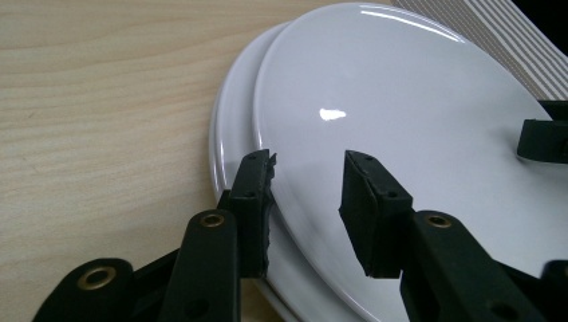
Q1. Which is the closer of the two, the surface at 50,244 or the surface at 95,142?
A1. The surface at 50,244

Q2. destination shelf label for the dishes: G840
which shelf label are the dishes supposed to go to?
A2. the dishes should go to shelf G840.

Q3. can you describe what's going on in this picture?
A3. a black two-fingered gripper is reaching toward a couple of glossy white plates, with one resting on top of the other. they sit on a light wood surface, and there's something striped in the top right corner. another black piece is touching or near the plates on the right side.

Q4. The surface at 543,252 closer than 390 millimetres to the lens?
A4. Yes

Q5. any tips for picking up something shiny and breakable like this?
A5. grip the rim gently

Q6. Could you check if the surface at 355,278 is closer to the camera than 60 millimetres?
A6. No

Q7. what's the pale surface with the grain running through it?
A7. a light wood tabletop

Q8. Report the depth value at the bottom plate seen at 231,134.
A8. 116 millimetres

